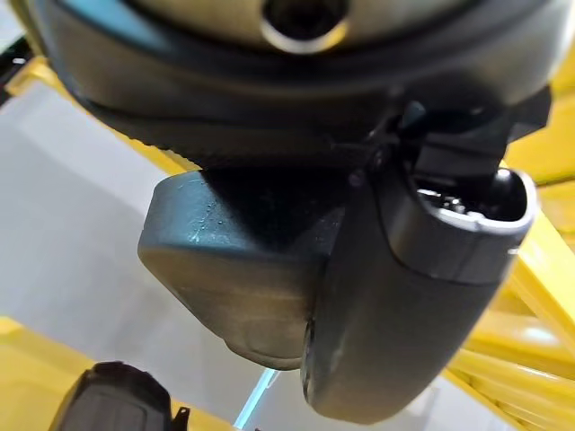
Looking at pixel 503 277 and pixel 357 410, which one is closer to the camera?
pixel 503 277

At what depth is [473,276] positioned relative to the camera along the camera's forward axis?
5.6cm

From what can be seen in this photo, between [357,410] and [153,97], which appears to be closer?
[153,97]

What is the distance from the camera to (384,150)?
0.060 m

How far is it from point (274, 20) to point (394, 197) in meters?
0.039

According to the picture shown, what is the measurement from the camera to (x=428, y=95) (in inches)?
2.01

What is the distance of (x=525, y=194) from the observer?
0.180 ft

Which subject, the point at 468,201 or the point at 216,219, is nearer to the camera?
the point at 468,201

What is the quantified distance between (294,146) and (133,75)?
34 mm

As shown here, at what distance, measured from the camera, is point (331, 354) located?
80 millimetres

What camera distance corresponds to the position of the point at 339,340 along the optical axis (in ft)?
0.247

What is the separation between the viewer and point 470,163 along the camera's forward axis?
0.055m

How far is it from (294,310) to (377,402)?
0.041 meters

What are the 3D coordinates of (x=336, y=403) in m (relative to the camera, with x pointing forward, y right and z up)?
(0.095, 0.012, -0.062)

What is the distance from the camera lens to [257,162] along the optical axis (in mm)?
78

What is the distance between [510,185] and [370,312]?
0.136 ft

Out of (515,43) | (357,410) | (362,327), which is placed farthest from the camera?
(357,410)

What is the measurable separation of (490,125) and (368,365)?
6.6 centimetres

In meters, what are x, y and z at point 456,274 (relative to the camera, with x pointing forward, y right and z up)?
(0.056, 0.032, -0.010)

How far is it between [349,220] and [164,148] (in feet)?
0.159

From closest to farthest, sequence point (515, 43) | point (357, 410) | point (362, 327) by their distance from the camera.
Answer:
point (515, 43), point (362, 327), point (357, 410)

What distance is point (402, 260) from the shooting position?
2.30 inches

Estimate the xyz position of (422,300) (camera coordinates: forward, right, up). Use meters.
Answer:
(0.061, 0.027, -0.017)
